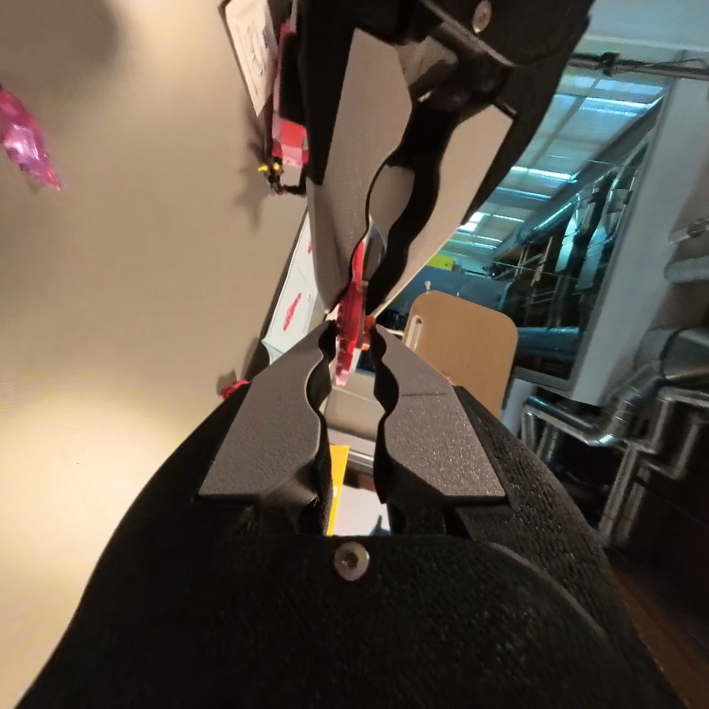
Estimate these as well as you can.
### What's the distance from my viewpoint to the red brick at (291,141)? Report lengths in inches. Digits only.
9.0

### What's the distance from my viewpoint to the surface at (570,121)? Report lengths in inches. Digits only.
148.8

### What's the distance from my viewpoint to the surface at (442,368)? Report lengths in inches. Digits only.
23.0

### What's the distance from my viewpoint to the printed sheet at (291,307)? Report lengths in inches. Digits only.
14.4

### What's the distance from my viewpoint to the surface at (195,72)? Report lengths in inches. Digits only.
6.3

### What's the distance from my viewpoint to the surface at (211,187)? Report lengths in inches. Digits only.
7.6

